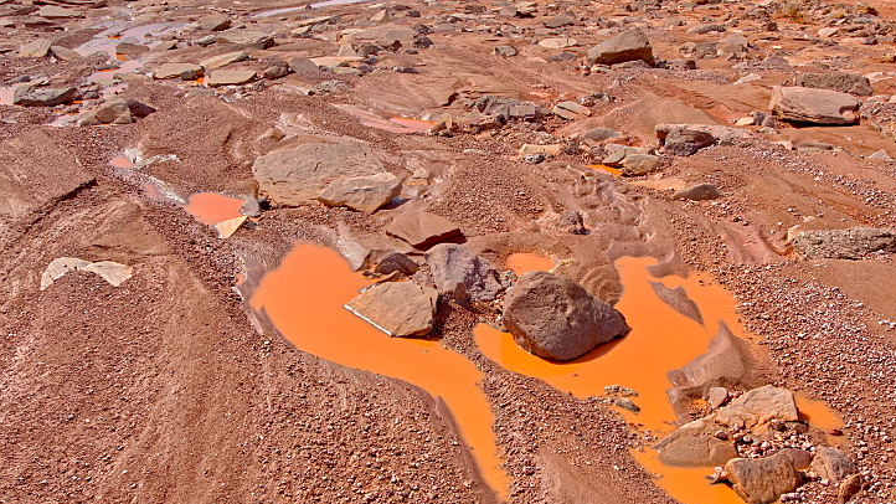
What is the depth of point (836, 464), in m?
3.58
